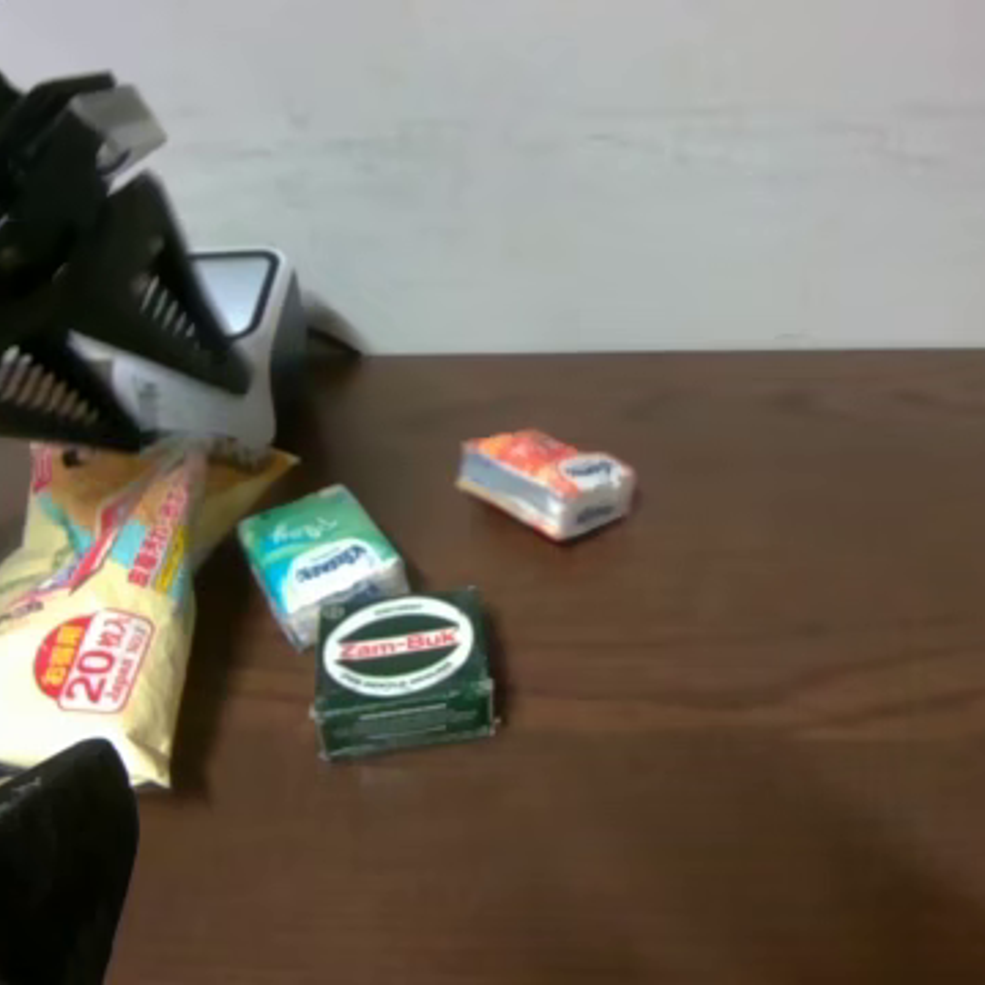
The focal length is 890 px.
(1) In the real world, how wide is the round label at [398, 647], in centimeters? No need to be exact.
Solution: Approximately 5 centimeters
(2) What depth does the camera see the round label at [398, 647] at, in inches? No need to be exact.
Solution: Approximately 13 inches
